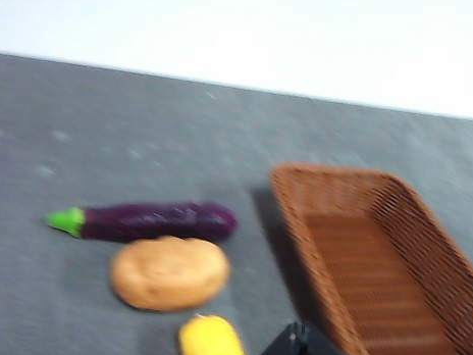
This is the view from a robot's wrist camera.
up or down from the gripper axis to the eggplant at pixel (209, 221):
Down.
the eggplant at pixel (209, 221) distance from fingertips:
0.34 meters.
